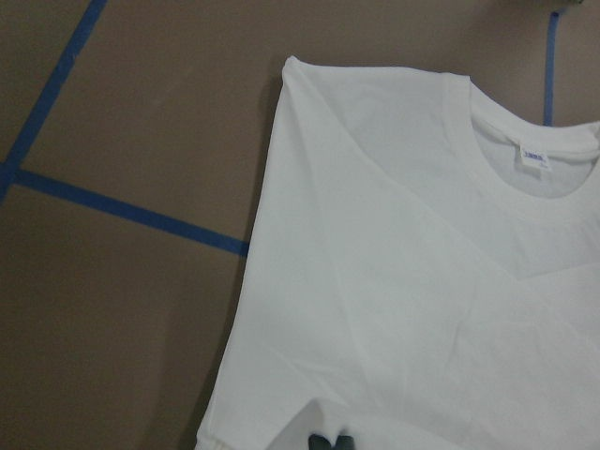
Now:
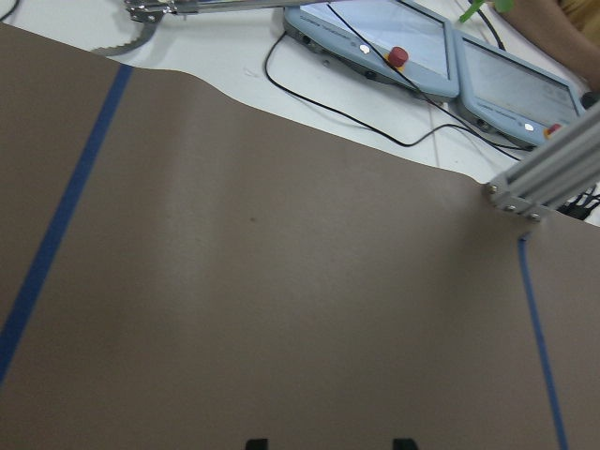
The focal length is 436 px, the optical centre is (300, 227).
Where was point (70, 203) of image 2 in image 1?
out of view
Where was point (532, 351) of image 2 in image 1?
[530, 88]
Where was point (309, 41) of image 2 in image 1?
out of view
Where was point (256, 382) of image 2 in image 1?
[278, 36]
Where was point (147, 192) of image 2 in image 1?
out of view
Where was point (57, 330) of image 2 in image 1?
out of view
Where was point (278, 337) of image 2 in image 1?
[300, 15]
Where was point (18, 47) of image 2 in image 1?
out of view
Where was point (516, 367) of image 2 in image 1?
[508, 94]
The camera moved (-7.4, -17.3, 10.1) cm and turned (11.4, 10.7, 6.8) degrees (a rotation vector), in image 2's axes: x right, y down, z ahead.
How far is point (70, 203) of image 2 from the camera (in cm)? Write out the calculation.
Same point in image 1: out of view, so can't triangulate
Depth ≈ 27.8 cm
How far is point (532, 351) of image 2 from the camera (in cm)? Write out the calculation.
Same point in image 1: (530, 88)
Lens distortion: small
Without the rotation = (530, 88) rotated by (-11.4, -10.7, -6.8) degrees = (416, 167)
Shift in y = 167 - 351 = -184 px
Pixels from centre = 167 - 227 = -60 px
Depth = (focal length × move down - pixels from centre × move ahead) / shift = (436 × (-17.3) - (-60) × 10.1) / (-184) = (-7542.8 - (-606)) / (-184) = -6936.8 / (-184) = 37.7 cm
